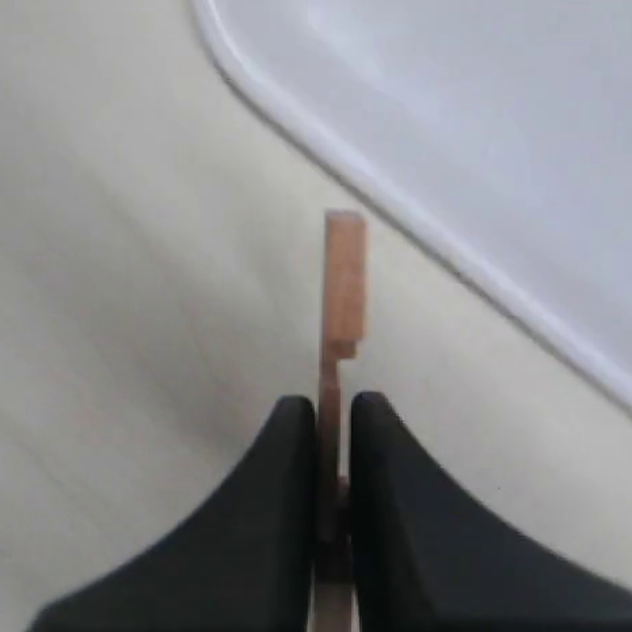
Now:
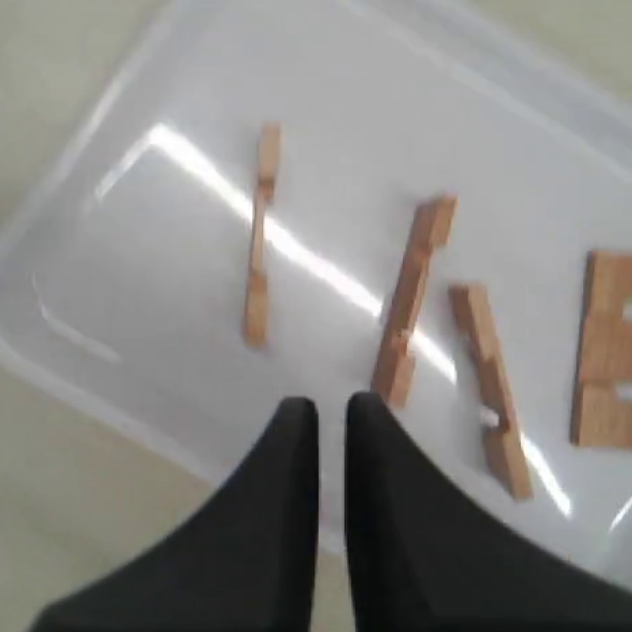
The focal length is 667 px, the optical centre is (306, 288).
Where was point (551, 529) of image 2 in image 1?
out of view
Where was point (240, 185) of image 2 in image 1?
out of view
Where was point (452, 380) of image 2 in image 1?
out of view
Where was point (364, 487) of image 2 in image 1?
on the gripper
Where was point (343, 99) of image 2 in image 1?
out of view
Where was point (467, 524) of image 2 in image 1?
on the gripper
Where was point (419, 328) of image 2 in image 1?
out of view
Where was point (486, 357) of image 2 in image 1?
out of view
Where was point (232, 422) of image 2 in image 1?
[548, 218]
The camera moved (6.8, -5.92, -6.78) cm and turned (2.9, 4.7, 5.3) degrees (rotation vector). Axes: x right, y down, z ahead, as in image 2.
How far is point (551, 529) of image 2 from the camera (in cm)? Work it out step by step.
In image 1: out of view, so can't triangulate
Depth ≈ 24.4 cm
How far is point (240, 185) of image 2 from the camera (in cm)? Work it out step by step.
In image 1: out of view, so can't triangulate
Depth ≈ 23.2 cm
